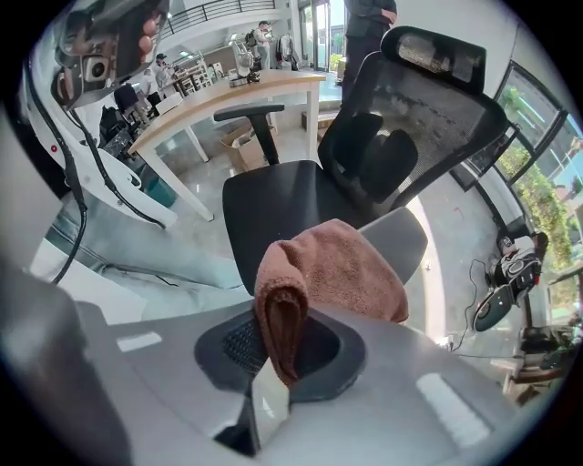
In this picture, how far from the camera is pixel 240,120? I need it in meters.
=> ~1.23m
In this picture, how far from the camera is pixel 383,142? I need it in meters.
=> ~0.35m
In this picture, how far from the camera is pixel 210,182? I need it in meters.
=> ~1.27m
In this picture, how far from the camera is pixel 329,112? I need it in meters.
=> ~1.39m
In this picture, how far from the camera is pixel 362,140? I need it in meters.
=> ~0.41m
In this picture, how far from the camera is pixel 179,198? I need it in meters.
=> ~1.24m
Give the depth of pixel 272,160 relative to the camera. I need it in meters.
=> ~0.51m
